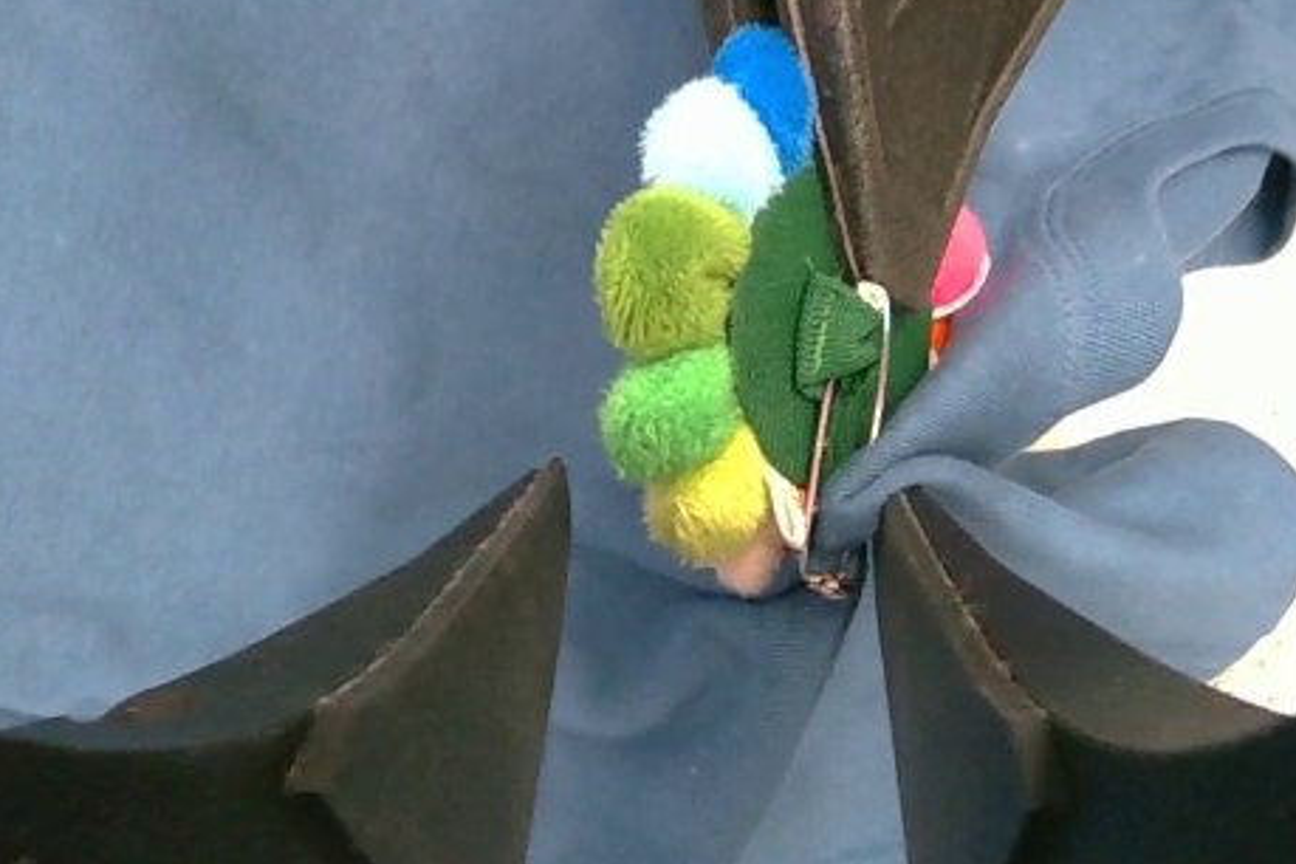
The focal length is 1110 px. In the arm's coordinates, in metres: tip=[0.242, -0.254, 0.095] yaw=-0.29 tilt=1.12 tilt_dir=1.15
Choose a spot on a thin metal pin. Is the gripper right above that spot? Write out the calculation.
Thin metal pin: at (825, 475)
Where the gripper would land: (718, 501)
Error right in the picture ≈ 0.011 m
Error up in the picture ≈ 0.002 m
Picture right, in the arm's axes = (cos(yaw), sin(yaw)) = (cos(-0.29), sin(-0.29)) = (0.958, -0.286)
Picture up, in the arm's axes = (-sin(yaw), cos(yaw)) = (0.286, 0.958)
Move = error right × picture right + error up × picture up = 0.011 × (0.958, -0.286) + 0.002 × (0.286, 0.958) = (0.011, -0.001) m
Target = tip + move = (0.242, -0.254) + (0.011, -0.001) = (0.253, -0.255) m
Length of the move = √(0.011² + (-0.001)²) = 0.011 m
Lined up (within 0.02 m)? 0.011 < 0.02, so yes
